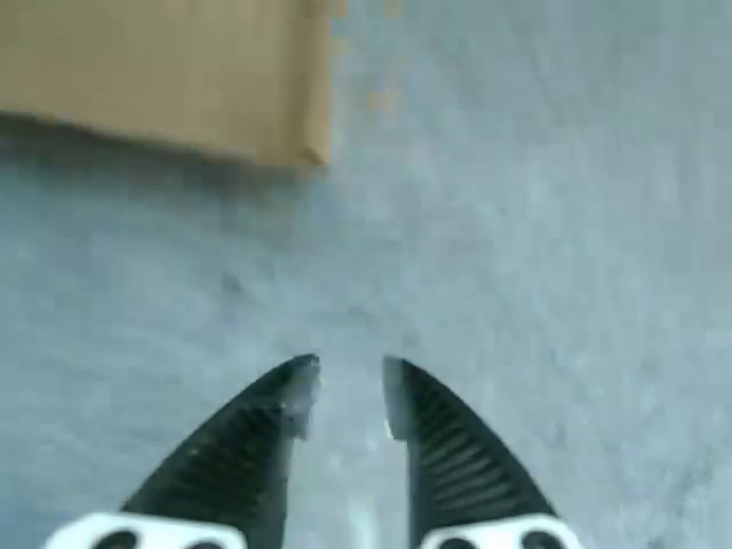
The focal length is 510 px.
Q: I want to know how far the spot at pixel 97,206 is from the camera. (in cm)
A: 19.6 centimeters
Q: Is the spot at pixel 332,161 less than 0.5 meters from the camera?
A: yes
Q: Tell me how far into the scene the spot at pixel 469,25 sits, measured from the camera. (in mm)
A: 205 millimeters
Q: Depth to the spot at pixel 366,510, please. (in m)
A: 0.226 meters
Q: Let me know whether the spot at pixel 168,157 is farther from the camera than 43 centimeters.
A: no
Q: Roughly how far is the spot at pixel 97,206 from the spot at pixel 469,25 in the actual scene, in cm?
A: 16.0 centimeters
